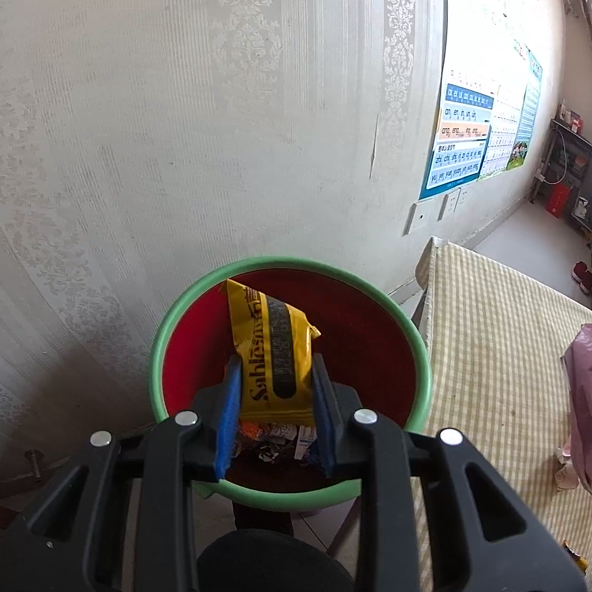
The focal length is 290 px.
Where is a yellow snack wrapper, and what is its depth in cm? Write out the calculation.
Position in the image: (272, 336)
Edges: (271, 297), (285, 423)
Apparent size = √((285 − 271)² + (423 − 297)²) = 127 px
Physical size ≈ 5.3 cm
Depth = focal length × physical size / apparent size = 290 × 5.3 / 127 = 12.1 cm
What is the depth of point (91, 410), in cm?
42.0
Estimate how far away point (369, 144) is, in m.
0.40
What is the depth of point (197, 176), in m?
0.29
